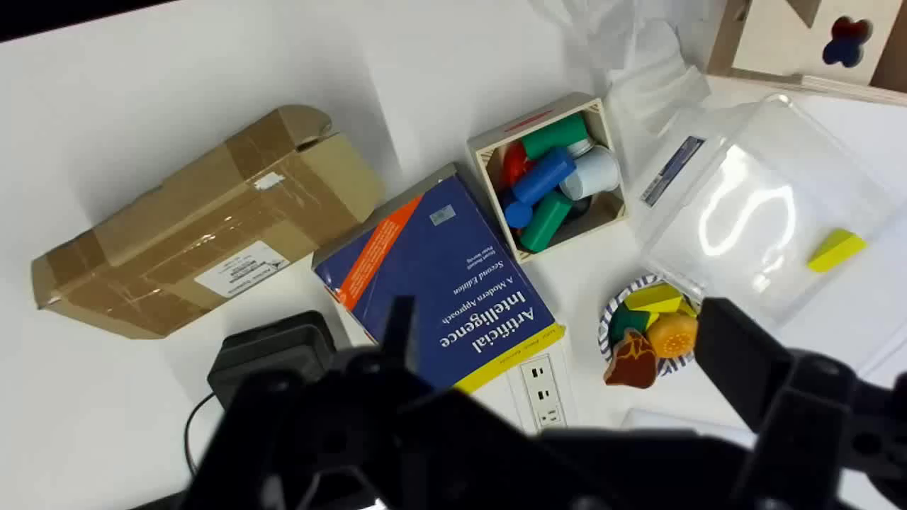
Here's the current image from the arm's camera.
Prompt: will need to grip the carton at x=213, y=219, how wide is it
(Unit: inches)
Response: Probably around 5.0 in.

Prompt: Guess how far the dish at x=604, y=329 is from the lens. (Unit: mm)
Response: Its depth is about 616 mm.

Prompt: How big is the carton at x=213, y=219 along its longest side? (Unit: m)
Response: Approximately 0.295 m.

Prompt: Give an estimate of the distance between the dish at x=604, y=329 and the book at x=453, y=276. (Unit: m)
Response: Around 0.200 m, point to point.

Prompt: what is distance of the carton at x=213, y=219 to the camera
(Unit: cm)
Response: It's about 44.5 cm away.

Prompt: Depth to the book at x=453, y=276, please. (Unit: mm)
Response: It's 552 mm away.

